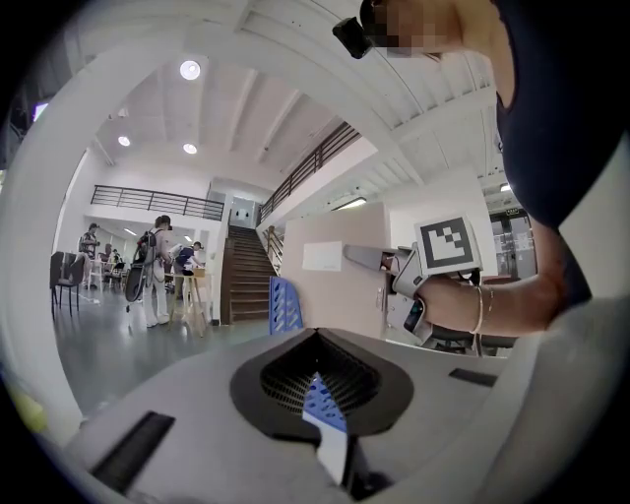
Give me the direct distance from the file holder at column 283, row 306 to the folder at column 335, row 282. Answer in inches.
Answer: 5.6 inches
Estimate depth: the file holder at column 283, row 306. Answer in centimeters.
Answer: 31.8 centimeters
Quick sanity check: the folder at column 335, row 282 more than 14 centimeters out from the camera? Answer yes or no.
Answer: Yes
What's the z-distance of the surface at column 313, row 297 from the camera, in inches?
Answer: 11.1 inches
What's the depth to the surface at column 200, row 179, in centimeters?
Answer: 513.9 centimeters
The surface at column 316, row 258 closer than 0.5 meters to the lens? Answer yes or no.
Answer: Yes
